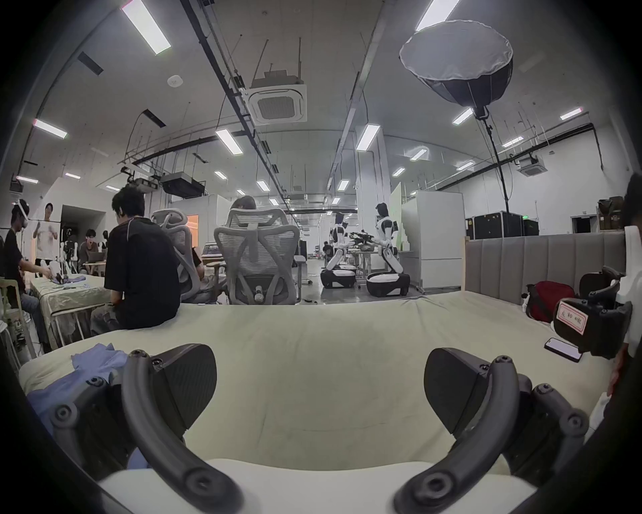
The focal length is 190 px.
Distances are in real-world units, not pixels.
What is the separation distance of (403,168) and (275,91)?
5.98 m

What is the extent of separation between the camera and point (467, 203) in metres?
5.88

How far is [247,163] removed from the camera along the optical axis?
6.51 m

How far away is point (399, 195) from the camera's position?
137.86 inches

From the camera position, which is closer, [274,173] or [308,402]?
[308,402]

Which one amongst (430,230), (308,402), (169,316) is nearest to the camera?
(308,402)

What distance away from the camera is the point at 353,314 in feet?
2.86

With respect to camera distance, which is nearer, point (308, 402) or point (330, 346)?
point (308, 402)

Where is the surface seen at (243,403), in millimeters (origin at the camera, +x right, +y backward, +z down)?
(-161, -296, 302)

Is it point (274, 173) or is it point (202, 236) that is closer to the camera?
point (202, 236)

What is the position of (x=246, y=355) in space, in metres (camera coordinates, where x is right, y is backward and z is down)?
(-0.228, -0.499, 0.297)

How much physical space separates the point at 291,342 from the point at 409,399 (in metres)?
0.41

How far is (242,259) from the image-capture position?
1081 millimetres

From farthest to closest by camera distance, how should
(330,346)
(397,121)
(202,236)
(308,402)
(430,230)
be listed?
1. (202,236)
2. (397,121)
3. (430,230)
4. (330,346)
5. (308,402)

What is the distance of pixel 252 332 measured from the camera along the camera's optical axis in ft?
2.21

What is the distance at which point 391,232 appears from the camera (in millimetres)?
2857

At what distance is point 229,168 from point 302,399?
8210 millimetres

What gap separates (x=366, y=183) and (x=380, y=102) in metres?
2.67

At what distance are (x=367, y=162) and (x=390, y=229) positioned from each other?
4051mm

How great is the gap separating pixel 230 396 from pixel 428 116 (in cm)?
701.3

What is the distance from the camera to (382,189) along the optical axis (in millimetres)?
5764

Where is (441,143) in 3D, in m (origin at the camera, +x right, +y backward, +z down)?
(4.646, -5.549, -4.402)

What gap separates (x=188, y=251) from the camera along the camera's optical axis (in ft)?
4.02
